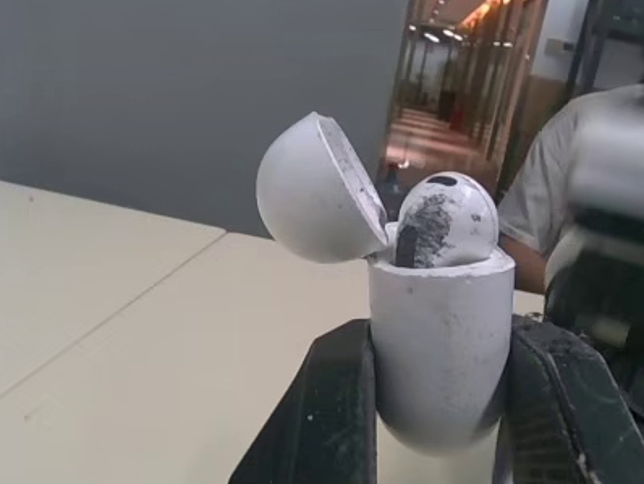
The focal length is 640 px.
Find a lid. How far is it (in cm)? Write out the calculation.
Position in the image: (319, 206)
Edges: (280, 137), (351, 260)
Span in pixels = sqrt((351 - 280)^2 + (260 - 137)^2) = 142 px
True span ≈ 1.9 cm
Distance from the camera = focal length * true span / span in pixels = 640 * 1.9 / 142 = 8.6 cm
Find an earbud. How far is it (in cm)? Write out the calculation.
Position in the image: (449, 214)
Edges: (398, 220), (497, 220)
Span in pixels = 497 - 398 = 99 px
True span ≈ 1.3 cm
Distance from the camera = focal length * true span / span in pixels = 640 * 1.3 / 99 = 8.4 cm
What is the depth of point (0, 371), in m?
0.361
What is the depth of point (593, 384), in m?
0.073
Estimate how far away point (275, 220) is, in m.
0.085
